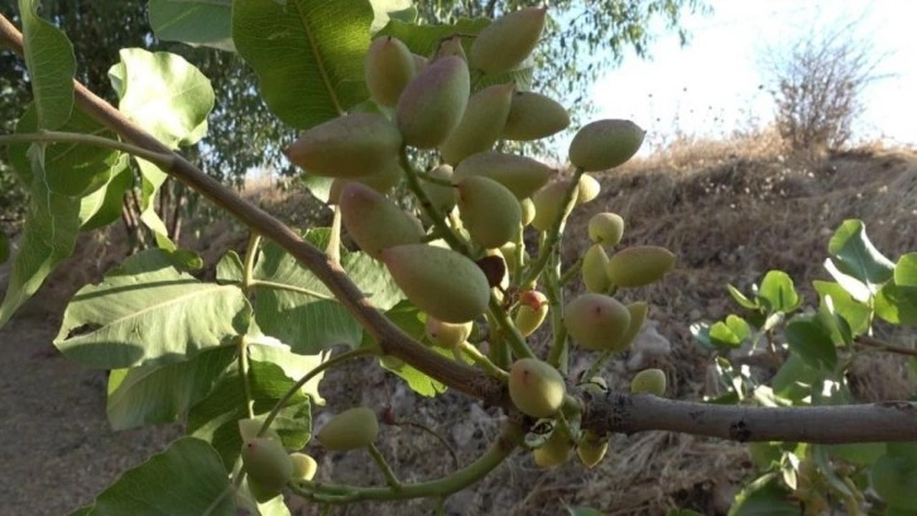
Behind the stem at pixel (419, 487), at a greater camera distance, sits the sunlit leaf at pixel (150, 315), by 5.8 centimetres.
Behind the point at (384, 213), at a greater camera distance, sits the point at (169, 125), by 11.5 centimetres.
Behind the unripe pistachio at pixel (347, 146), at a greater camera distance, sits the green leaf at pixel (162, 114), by 12.1 centimetres.
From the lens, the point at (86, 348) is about 31.9 centimetres away.
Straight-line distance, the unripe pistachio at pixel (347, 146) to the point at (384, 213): 1.5 centimetres.
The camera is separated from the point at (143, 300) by 33.0 centimetres.
